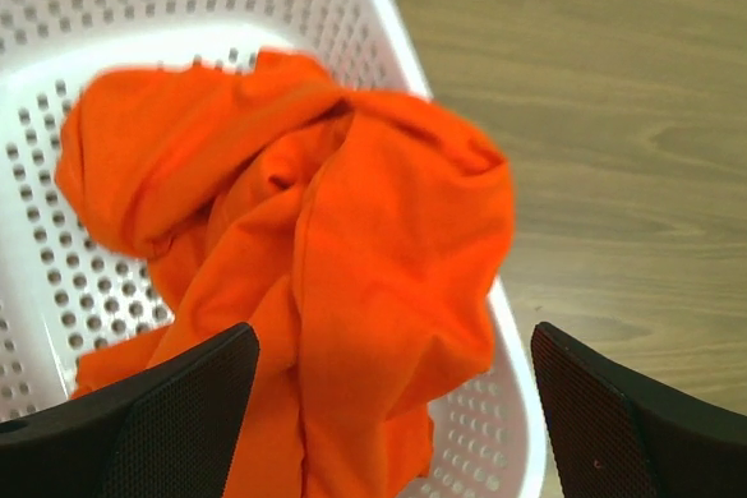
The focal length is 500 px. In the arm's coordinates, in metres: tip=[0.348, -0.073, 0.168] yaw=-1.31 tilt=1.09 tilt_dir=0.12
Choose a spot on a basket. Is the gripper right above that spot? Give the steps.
Basket: at (78, 18)
Spot straight below the gripper: (360, 337)
Error right in the picture ≈ -0.142 m
Error up in the picture ≈ 0.169 m
Picture right, in the arm's axes = (cos(yaw), sin(yaw)) = (cos(-1.31), sin(-1.31)) = (0.258, -0.966)
Picture up, in the arm's axes = (-sin(yaw), cos(yaw)) = (0.966, 0.258)
Move = error right · picture right + error up · picture up = -0.142 · (0.258, -0.966) + 0.169 · (0.966, 0.258) = (0.127, 0.181) m
Goal = tip + move = (0.348, -0.073) + (0.127, 0.181) = (0.475, 0.108) m
Distance to move = √(0.127² + 0.181²) = 0.221 m
Lined up (within 0.02 m)? 0.221 ≥ 0.02, so no
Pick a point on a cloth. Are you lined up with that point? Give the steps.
Cloth: at (304, 208)
Spot straight below the gripper: (360, 337)
Error right in the picture ≈ -0.025 m
Error up in the picture ≈ 0.051 m
Picture right, in the arm's axes = (cos(yaw), sin(yaw)) = (cos(-1.31), sin(-1.31)) = (0.258, -0.966)
Picture up, in the arm's axes = (-sin(yaw), cos(yaw)) = (0.966, 0.258)
Move = error right · picture right + error up · picture up = -0.025 · (0.258, -0.966) + 0.051 · (0.966, 0.258) = (0.043, 0.037) m
Goal = tip + move = (0.348, -0.073) + (0.043, 0.037) = (0.391, -0.036) m
Distance to move = √(0.043² + 0.037²) = 0.057 m
Lined up (within 0.02 m)? 0.057 ≥ 0.02, so no
